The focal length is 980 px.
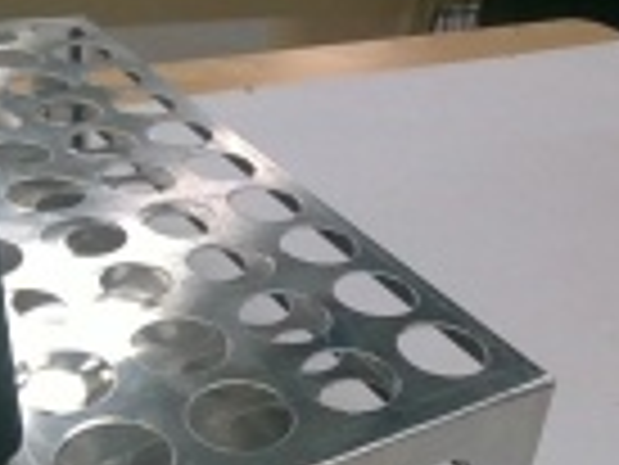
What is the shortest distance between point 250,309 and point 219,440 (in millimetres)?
42

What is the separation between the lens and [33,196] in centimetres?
23.9

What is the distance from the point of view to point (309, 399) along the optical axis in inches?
7.15

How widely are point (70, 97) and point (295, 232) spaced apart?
97 millimetres

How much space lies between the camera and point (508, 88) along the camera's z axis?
1.899 feet

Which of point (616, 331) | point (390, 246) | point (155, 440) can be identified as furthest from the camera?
point (390, 246)

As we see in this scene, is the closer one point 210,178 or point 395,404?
point 395,404

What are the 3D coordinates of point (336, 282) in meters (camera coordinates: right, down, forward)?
(0.007, 0.011, 0.220)

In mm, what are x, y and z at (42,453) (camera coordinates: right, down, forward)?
(-43, 36, 164)

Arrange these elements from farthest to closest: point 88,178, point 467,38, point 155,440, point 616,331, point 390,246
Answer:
point 467,38 → point 390,246 → point 616,331 → point 88,178 → point 155,440

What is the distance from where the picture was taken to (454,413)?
18.4 centimetres

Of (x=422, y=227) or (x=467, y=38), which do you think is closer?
(x=422, y=227)

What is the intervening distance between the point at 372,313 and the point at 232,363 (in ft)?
0.119

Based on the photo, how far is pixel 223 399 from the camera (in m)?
0.179

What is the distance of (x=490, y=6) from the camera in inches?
66.12

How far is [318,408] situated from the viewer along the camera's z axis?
0.180 meters

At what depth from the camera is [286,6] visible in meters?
1.932

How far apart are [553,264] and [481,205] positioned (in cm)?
5.3

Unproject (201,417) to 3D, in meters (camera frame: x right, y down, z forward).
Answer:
(-0.019, 0.032, 0.174)

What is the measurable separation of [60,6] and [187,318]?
1.590m

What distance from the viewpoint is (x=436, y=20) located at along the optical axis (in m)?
2.063

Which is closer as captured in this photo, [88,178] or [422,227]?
[88,178]

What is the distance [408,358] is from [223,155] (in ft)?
0.323
